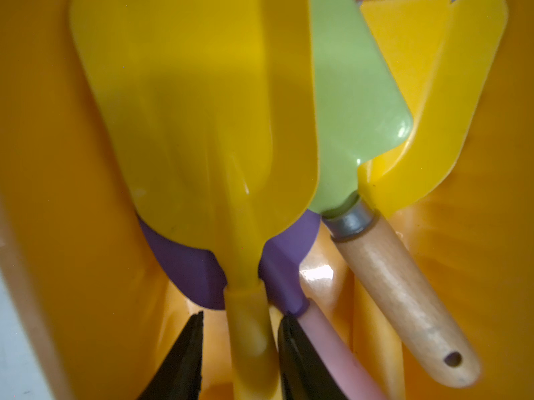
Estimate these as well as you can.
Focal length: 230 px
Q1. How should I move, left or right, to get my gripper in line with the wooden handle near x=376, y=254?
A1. Right.

